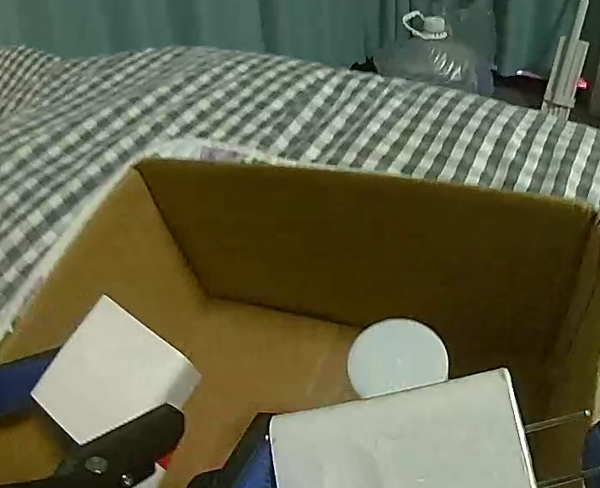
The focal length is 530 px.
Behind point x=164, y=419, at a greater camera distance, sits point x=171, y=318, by 12.4 cm.
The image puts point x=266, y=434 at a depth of 10.5 cm.
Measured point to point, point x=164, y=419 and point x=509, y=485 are 12.2 cm apart.
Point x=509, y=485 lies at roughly 8.5 cm from the camera.
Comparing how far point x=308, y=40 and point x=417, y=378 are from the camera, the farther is point x=308, y=40.
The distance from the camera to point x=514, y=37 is 181.1 cm.
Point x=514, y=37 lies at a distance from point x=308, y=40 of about 81.0 cm.
